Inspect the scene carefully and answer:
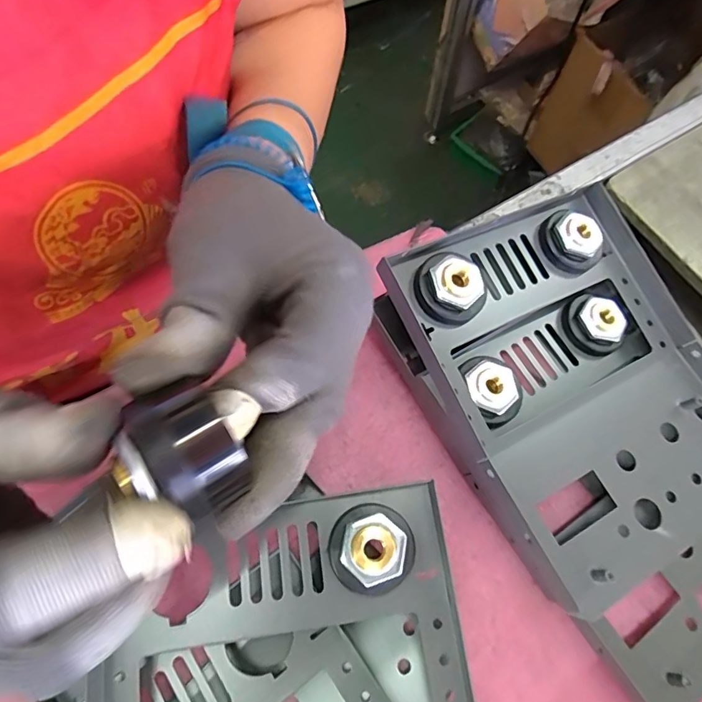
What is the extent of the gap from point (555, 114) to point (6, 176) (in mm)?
1126

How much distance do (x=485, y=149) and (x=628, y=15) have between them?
385 mm

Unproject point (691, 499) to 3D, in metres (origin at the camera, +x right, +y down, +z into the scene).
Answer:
(0.174, 0.076, 0.252)

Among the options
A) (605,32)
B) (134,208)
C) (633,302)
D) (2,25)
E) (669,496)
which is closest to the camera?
(2,25)

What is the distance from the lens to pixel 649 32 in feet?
3.375

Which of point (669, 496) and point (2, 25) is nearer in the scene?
point (2, 25)

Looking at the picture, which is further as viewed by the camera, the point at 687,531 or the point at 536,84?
the point at 536,84

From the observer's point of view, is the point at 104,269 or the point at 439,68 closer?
the point at 104,269

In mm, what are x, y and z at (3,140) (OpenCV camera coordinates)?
(-127, -77, 179)

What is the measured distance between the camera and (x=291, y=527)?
226mm

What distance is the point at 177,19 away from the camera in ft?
0.679

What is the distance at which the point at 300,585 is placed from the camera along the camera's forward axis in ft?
0.717

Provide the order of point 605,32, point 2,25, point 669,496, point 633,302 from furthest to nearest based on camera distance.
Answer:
point 605,32 > point 633,302 > point 669,496 > point 2,25

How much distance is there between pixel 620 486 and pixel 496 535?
0.219 ft

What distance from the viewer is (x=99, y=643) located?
12.6 cm

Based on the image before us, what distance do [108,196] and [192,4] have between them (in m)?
0.090

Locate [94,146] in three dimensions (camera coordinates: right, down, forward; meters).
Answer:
(-0.104, -0.083, 0.199)

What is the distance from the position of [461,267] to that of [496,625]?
182 mm

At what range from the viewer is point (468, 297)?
246 millimetres

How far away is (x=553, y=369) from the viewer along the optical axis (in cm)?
28.1

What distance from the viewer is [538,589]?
0.832 ft

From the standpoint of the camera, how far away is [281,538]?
224mm

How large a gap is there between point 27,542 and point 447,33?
1.260 metres
